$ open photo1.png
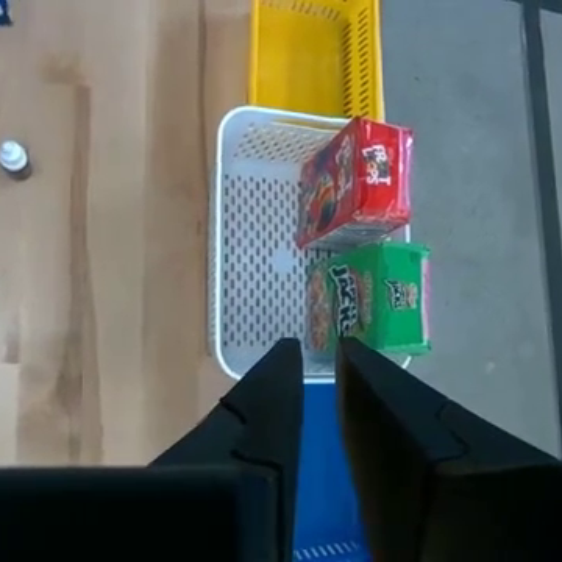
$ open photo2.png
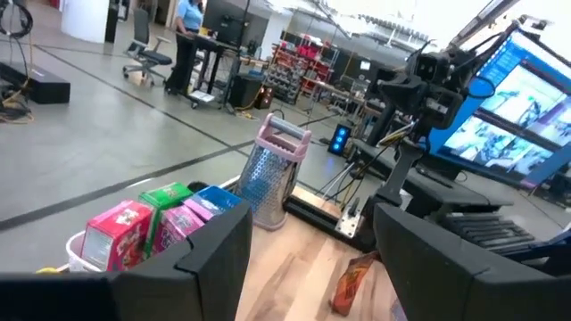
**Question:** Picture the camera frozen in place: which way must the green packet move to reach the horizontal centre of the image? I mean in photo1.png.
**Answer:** left

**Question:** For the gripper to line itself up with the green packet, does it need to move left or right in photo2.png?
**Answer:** left

